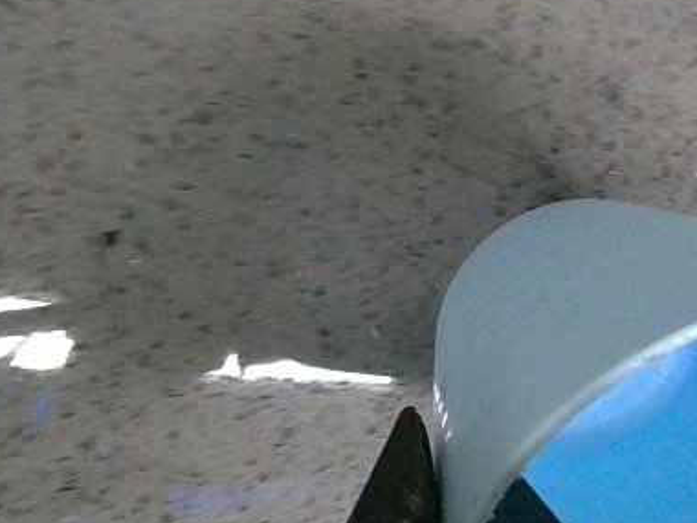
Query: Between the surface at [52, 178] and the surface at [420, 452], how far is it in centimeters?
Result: Estimated: 9.5 cm.
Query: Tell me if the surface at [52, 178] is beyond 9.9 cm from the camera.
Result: yes
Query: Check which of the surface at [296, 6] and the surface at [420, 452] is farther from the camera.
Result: The surface at [296, 6] is farther.
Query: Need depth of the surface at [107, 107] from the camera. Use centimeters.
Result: The surface at [107, 107] sits about 14.3 cm away.
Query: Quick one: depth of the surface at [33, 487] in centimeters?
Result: About 15.0 cm.
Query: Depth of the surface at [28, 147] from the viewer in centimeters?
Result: That's 14.0 cm.
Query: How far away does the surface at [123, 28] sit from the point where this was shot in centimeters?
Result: I'd estimate 14.1 cm.
